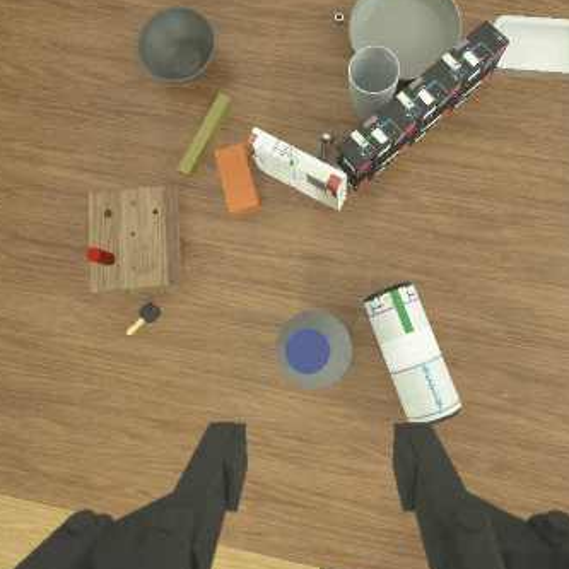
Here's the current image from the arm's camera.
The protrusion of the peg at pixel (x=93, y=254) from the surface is 3.1 centimetres.
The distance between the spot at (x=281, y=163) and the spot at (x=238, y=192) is 7.1 centimetres.
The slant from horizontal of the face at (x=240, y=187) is 0 deg.
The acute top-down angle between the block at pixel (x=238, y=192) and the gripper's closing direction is 76 deg.
